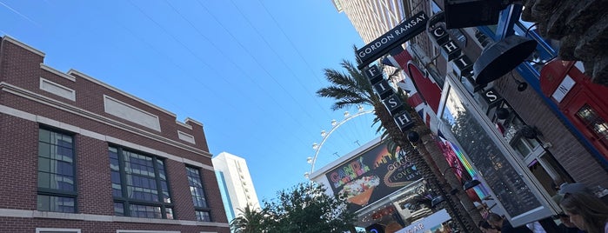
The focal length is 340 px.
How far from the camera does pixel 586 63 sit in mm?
2145

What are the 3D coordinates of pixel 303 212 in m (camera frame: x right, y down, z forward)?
(-0.05, 5.32, 18.56)

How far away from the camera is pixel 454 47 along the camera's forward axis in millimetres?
7395

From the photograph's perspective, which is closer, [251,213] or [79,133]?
[79,133]

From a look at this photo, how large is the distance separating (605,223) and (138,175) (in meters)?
17.3

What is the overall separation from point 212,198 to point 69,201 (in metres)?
8.95

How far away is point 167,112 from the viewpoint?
21.4 m

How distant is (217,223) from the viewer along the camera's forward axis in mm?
19469

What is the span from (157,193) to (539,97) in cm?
1613

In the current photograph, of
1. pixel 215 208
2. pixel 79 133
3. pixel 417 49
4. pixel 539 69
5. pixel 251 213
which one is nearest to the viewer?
pixel 539 69

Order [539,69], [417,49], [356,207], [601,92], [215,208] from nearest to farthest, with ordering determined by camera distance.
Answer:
[601,92]
[539,69]
[417,49]
[215,208]
[356,207]

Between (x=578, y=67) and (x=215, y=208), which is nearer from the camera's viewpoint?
(x=578, y=67)

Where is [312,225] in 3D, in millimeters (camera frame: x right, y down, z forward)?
(475, 5966, 18312)

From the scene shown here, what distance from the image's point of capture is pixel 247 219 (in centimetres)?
4003

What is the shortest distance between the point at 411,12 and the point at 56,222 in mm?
14489

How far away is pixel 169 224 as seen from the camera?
15.8 meters

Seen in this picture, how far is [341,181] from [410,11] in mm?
43840

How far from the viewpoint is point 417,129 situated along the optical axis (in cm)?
1670

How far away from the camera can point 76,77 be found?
1603 centimetres

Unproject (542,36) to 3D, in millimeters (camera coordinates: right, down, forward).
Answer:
(1699, -574, 2389)

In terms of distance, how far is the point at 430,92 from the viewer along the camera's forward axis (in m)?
10.5

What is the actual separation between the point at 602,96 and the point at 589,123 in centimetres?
76

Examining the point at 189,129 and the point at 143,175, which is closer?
the point at 143,175
